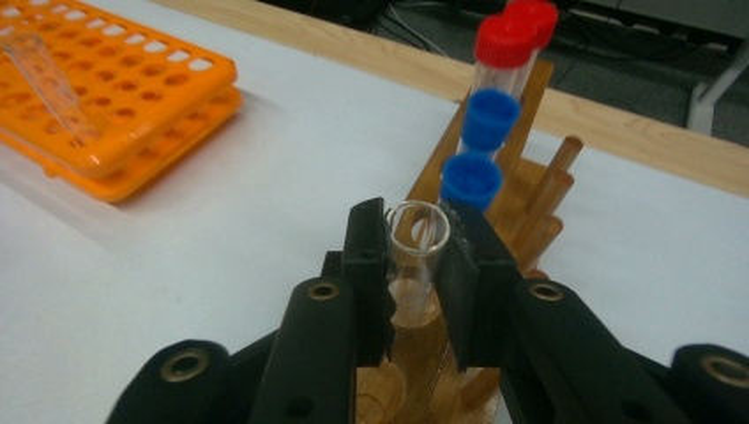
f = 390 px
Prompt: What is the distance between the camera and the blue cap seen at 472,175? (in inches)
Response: ~3.5 in

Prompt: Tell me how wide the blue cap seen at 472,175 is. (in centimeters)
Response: ~1.3 cm

